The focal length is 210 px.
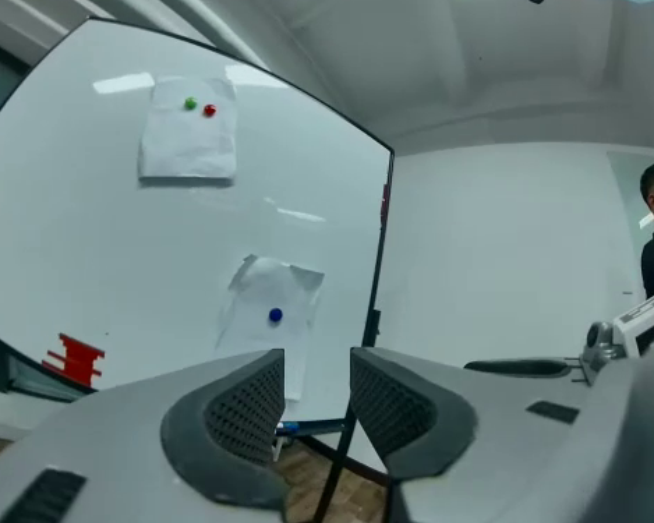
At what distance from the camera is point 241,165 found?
426 millimetres

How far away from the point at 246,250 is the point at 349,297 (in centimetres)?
28.4

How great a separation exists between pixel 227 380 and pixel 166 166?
45.2 centimetres

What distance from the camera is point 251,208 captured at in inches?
17.02

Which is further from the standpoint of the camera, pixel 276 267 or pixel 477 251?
pixel 477 251

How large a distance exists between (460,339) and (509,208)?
86.7 cm

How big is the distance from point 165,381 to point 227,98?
60.2 cm

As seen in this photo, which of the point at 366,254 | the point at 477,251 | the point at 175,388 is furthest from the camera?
the point at 477,251

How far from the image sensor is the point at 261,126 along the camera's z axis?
0.454 metres

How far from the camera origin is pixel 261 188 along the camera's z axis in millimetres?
447

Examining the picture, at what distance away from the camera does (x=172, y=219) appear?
34.7cm

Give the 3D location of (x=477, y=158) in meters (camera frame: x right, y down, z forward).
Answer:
(1.157, -0.767, 1.305)

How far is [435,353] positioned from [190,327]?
1.252 metres

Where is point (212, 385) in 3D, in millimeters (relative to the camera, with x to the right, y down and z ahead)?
(-43, 49, 69)

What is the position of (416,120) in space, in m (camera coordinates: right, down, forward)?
(0.928, -1.426, 1.800)

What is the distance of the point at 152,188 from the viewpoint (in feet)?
1.074

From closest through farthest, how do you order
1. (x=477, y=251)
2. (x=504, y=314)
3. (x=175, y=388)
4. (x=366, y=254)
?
(x=175, y=388), (x=366, y=254), (x=504, y=314), (x=477, y=251)

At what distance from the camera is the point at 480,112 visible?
1.379 metres

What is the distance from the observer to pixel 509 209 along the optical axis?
42.20 inches

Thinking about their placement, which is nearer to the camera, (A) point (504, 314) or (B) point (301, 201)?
(B) point (301, 201)

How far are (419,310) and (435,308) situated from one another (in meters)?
0.105

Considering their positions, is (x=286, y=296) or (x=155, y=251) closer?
(x=155, y=251)

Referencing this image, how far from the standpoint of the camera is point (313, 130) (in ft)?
1.748
